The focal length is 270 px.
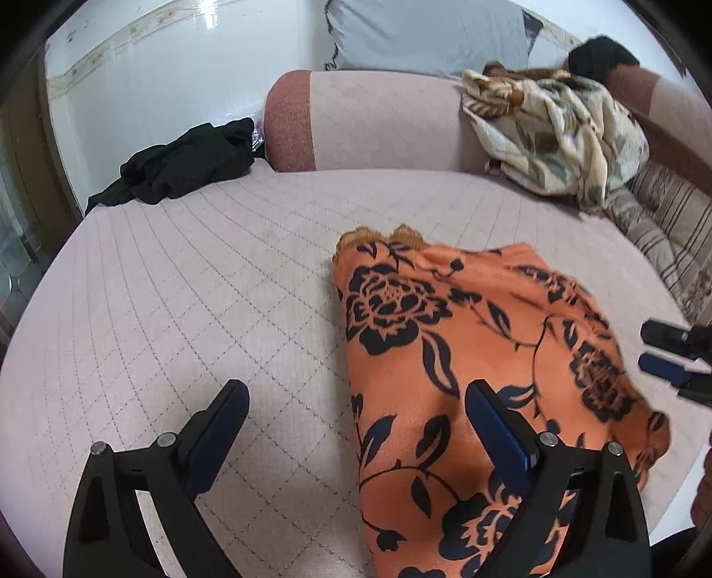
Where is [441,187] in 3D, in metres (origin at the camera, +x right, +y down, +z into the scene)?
(0.145, -0.197, 0.410)

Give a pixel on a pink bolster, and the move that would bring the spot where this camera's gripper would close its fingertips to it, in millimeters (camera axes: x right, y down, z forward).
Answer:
(378, 119), offset (46, -383, 296)

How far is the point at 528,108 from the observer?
325 millimetres

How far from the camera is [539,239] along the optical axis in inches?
12.50

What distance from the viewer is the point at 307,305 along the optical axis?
23.3 centimetres

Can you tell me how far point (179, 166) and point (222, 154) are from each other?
0.08m

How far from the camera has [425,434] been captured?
11.3 cm

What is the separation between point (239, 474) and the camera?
0.451 ft

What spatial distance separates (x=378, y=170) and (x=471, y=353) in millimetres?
431

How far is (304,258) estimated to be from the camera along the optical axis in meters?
0.28

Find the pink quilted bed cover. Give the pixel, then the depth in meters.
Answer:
[200,289], 0.242 meters

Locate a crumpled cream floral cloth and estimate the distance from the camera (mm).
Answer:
(556, 133), 317 mm

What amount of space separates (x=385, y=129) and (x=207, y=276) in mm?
409

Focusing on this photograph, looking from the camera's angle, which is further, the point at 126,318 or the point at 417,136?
the point at 417,136

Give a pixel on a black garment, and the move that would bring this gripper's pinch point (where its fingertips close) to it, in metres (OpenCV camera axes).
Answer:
(177, 169), offset (-0.299, -0.268, 0.222)

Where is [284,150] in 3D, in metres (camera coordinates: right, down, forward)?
(-0.133, -0.298, 0.450)

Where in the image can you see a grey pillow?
(423,35)

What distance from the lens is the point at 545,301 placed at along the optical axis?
17.8 cm

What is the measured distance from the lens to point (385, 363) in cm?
13.9

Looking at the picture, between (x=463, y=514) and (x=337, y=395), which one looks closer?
(x=463, y=514)

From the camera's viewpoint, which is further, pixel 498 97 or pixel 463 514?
pixel 498 97

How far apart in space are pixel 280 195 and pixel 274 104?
24.5cm

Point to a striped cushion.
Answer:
[668, 231]
